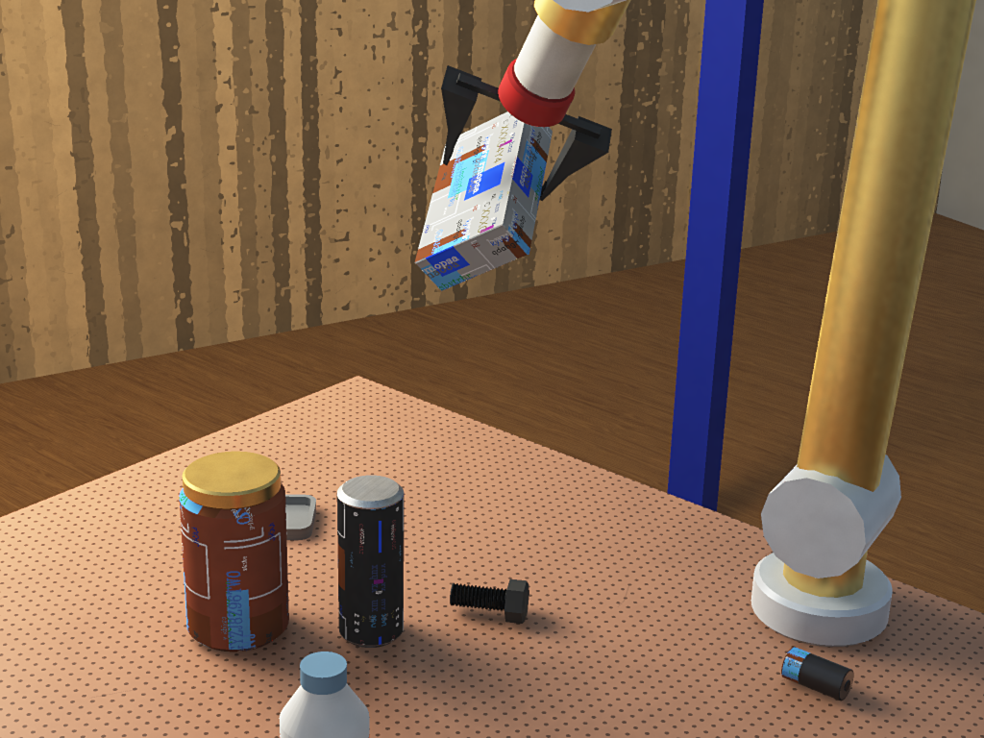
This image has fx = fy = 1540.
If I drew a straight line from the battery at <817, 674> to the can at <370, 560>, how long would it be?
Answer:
approximately 36 cm
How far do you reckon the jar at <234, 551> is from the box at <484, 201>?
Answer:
approximately 36 cm
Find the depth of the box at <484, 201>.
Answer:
approximately 131 cm
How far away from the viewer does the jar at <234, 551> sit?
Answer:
approximately 120 cm
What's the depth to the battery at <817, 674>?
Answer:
approximately 120 cm
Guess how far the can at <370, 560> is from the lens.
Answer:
approximately 121 cm
